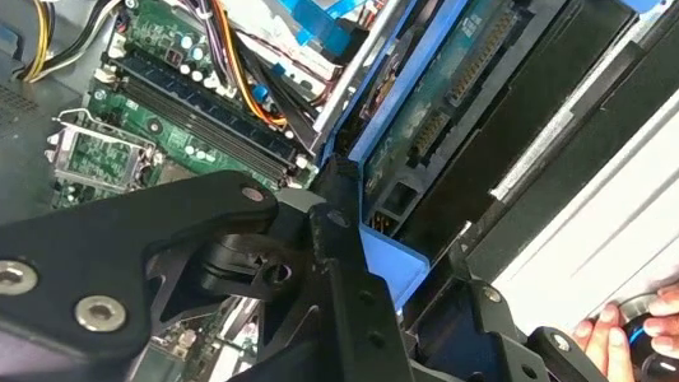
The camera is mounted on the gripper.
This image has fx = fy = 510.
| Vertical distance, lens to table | 0.365 m |
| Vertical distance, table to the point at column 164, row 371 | 0.075 m |
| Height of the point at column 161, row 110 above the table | 0.020 m |
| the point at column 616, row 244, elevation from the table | 0.000 m |
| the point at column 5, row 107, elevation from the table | 0.063 m |
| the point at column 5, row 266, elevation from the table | 0.315 m |
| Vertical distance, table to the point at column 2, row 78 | 0.035 m |
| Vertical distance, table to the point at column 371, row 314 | 0.299 m |
